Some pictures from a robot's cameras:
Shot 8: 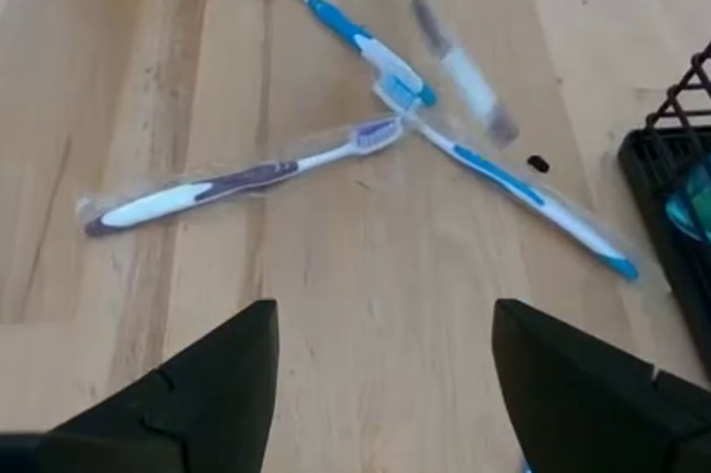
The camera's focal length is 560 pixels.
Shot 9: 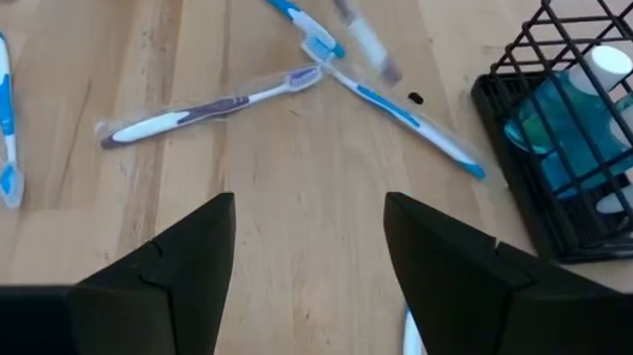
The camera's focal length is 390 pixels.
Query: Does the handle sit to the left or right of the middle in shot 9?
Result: left
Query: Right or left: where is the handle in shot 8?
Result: left
